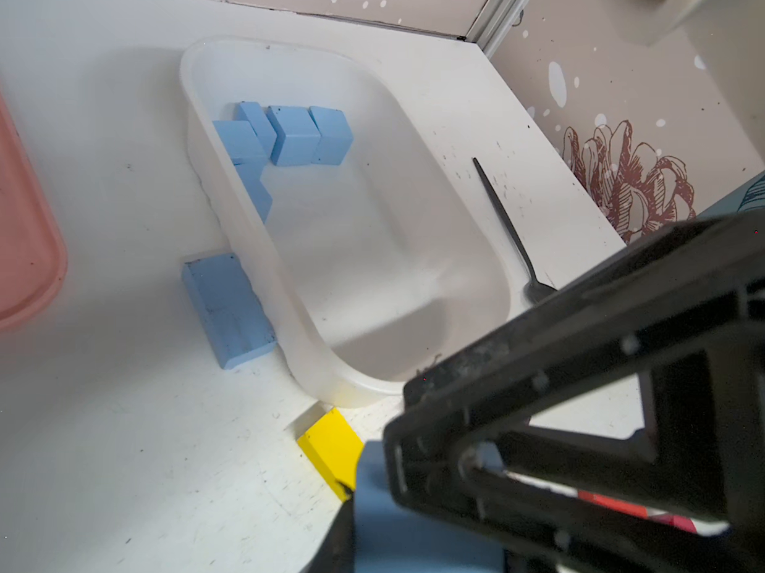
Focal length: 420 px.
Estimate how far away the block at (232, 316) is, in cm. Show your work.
True size ≈ 6.3 cm
Edges: (206, 258), (251, 359)
Apparent size = √((251 − 206)² + (359 − 258)²) = 111 px
Distance from the camera = focal length × true size / apparent size = 420 × 6.3 / 111 = 23.8 cm
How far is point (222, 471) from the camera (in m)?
0.208
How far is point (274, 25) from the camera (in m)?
0.413
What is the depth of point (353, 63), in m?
0.335
